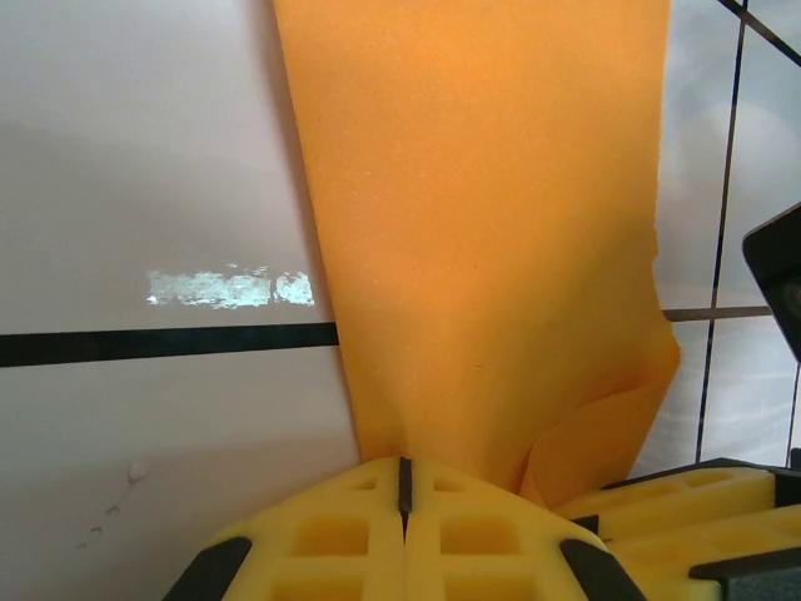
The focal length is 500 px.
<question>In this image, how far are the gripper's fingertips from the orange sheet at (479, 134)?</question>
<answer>The orange sheet at (479, 134) lies roughly 69 mm from the fingertips.</answer>
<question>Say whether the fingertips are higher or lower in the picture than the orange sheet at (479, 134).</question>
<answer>In the picture, the fingertips appear lower than the orange sheet at (479, 134).</answer>
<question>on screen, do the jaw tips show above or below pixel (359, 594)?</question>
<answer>In the image, the jaw tips are above pixel (359, 594).</answer>
